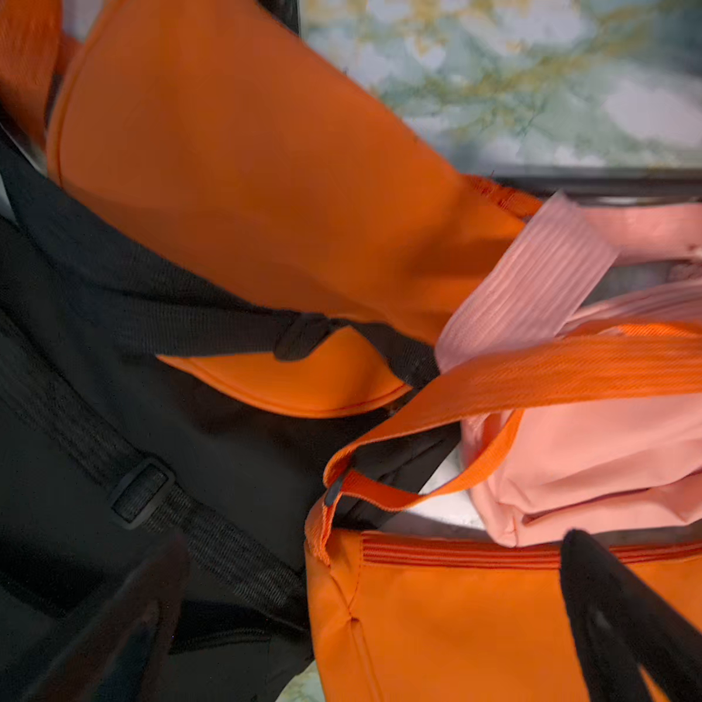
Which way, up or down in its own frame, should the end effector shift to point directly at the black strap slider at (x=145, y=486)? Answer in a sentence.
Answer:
It's down.
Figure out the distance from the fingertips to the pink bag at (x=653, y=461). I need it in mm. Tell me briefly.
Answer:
257 mm away.
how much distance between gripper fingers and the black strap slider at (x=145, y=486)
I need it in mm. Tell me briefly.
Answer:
Estimated at 170 mm.
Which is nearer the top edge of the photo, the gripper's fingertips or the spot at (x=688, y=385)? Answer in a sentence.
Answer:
The spot at (x=688, y=385) is nearer the top of the photo than the gripper's fingertips.
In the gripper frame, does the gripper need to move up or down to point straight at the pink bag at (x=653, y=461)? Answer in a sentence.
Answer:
Go down.
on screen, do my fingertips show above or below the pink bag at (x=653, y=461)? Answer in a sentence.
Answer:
The fingertips appear below the pink bag at (x=653, y=461) in the picture.
